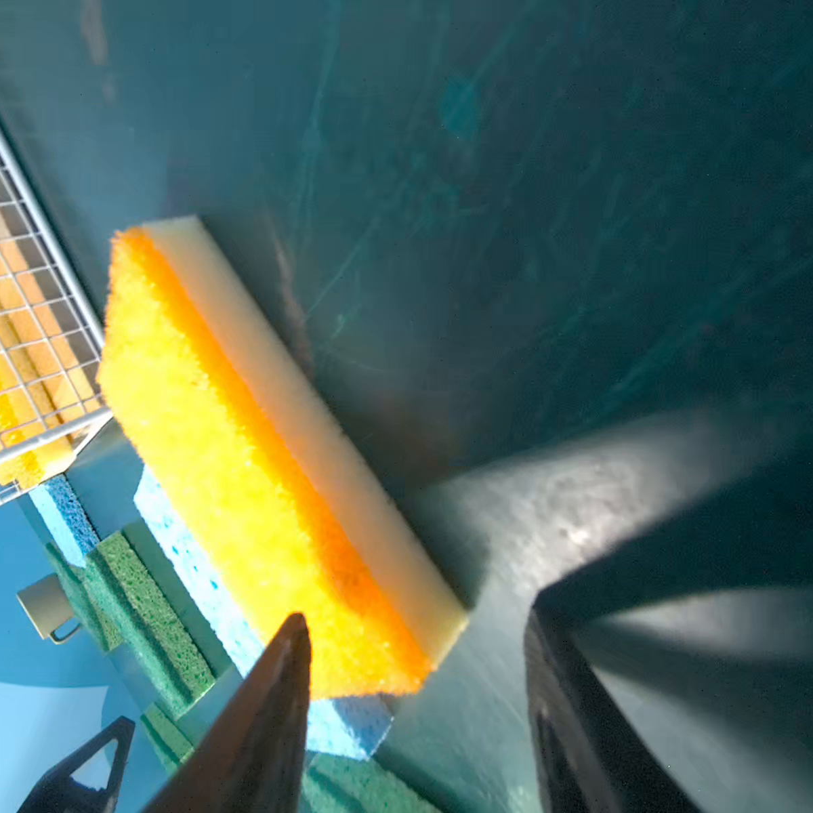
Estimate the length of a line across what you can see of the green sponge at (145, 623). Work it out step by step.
Real size ≈ 11.3 cm
Edge pixels: (96, 549), (195, 699)
Apparent size = √((195 - 96)² + (699 - 549)²) = 180 px
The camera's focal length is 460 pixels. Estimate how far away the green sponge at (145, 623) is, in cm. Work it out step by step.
Depth = focal length · real size / apparent size = 460 · 11.3 / 180 = 28.9 cm
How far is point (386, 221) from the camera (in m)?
0.080
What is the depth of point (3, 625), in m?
0.697
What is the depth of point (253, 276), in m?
0.110
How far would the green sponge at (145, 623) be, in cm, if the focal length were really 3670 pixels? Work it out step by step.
Depth = focal length · real size / apparent size = 3670 · 11.3 / 180 = 230.4 cm
